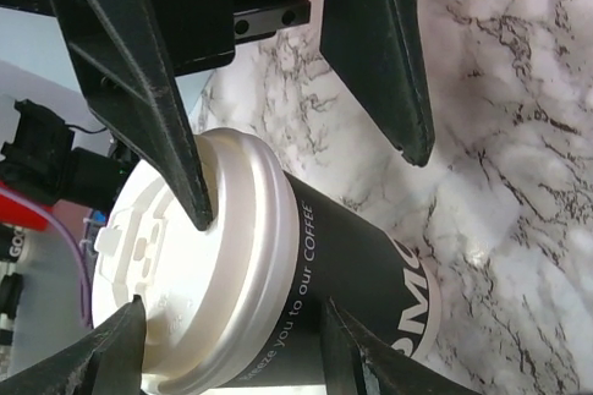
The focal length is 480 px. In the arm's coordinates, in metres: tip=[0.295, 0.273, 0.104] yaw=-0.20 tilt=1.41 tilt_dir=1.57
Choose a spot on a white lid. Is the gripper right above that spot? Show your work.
White lid: at (212, 286)
Where the gripper would land: (235, 316)
Gap right in the picture ≈ 0.015 m, after correcting for the viewing angle (in raw pixels, the point is left of the landing spot)
Gap up in the picture ≈ 0.000 m
Picture right, in the arm's axes = (cos(yaw), sin(yaw)) = (cos(-0.20), sin(-0.20)) = (0.980, -0.199)
Picture up, in the arm's axes = (-sin(yaw), cos(yaw)) = (0.199, 0.980)
Move = gap right × picture right + gap up × picture up = 0.015 × (0.980, -0.199) + 0.000 × (0.199, 0.980) = (0.015, -0.003) m
Goal = tip + move = (0.295, 0.273) + (0.015, -0.003) = (0.310, 0.270) m
Length of the move = √(0.015² + (-0.003)²) = 0.015 m
Lined up (within 0.02 m)? 0.015 < 0.02, so yes
